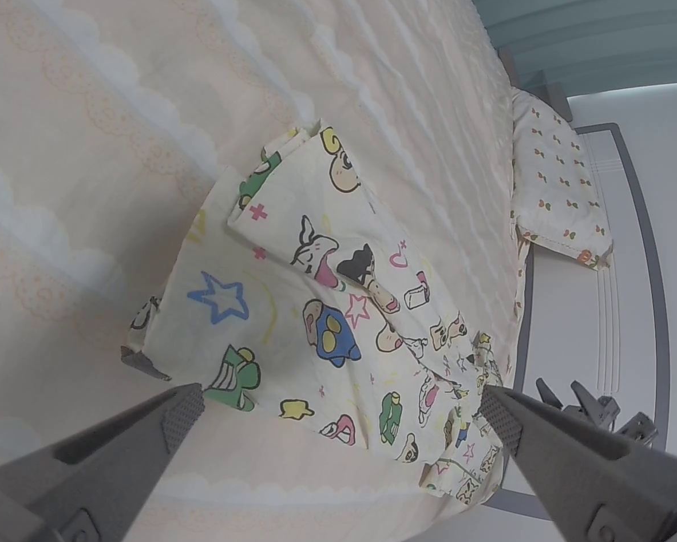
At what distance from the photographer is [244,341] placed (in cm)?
12.8

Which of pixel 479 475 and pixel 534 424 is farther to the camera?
pixel 479 475

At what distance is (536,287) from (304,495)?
974mm

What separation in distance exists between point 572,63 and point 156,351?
6.170 feet

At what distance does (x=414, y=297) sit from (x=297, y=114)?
0.173 metres

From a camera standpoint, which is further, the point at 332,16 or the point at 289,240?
the point at 332,16

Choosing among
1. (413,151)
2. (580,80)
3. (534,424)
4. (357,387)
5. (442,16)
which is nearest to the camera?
(534,424)

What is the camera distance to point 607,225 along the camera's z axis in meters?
0.748

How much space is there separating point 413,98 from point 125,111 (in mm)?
298

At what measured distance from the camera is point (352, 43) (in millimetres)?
221

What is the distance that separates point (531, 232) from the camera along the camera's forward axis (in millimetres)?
763

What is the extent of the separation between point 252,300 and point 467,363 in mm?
327

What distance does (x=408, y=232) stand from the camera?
0.923ft

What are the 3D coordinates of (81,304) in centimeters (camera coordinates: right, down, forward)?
(-10.3, 1.5, 9.6)

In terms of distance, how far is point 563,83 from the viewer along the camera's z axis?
1.130m

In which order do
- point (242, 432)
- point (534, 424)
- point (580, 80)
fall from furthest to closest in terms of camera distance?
point (580, 80)
point (242, 432)
point (534, 424)

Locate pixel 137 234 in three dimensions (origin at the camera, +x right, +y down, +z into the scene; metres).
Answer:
(-0.088, -0.014, 0.114)

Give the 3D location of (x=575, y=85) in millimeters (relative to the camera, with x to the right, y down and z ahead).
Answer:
(1244, -938, 1096)

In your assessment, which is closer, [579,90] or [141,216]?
[141,216]

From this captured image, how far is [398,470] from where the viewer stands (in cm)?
28.1

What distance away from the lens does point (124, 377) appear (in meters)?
0.108

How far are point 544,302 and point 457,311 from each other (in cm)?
71.5

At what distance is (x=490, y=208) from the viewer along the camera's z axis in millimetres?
550
